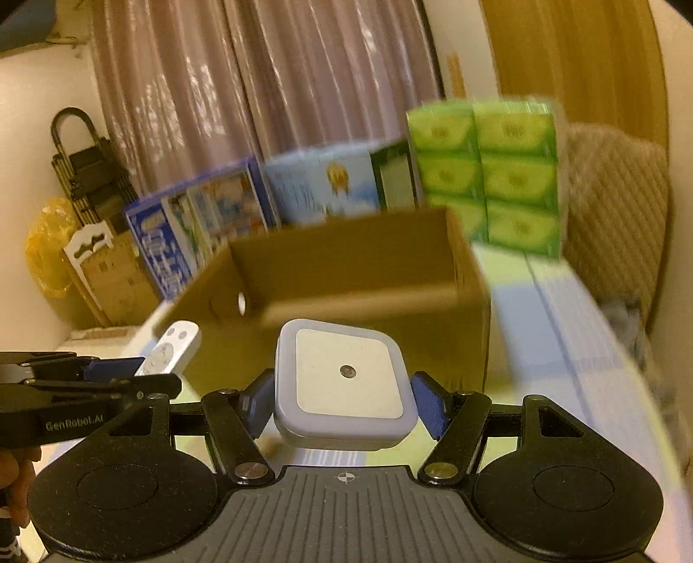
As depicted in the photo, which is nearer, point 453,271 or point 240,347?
point 240,347

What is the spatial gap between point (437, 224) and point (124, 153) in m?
2.05

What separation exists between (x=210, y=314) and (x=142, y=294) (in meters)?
0.96

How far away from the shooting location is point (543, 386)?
0.940ft

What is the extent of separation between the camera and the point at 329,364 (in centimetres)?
13.1

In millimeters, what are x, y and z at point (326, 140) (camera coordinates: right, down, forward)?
(-90, -758, 1411)

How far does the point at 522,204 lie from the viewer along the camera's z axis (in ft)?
1.43

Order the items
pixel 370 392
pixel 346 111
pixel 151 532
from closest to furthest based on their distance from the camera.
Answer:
pixel 151 532 < pixel 370 392 < pixel 346 111

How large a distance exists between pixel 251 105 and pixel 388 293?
1.26m

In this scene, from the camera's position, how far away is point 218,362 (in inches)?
12.22

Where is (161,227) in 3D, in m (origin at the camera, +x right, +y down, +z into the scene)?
(-0.356, -0.140, 0.543)

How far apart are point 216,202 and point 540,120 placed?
54.8 cm

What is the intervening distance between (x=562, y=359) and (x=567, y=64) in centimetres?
60.5

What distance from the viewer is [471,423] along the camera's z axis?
0.07 m

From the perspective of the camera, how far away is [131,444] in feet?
0.18

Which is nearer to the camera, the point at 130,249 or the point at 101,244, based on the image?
the point at 130,249

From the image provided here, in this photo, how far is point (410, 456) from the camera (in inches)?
10.28

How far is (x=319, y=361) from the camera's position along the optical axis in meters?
0.13

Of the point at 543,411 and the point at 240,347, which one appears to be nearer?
the point at 543,411

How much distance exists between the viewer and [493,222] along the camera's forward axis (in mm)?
498

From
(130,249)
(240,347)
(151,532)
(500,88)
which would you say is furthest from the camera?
(130,249)

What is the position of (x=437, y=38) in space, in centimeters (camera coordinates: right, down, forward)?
(35.4, -100.5, 90.6)

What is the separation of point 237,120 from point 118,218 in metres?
0.94
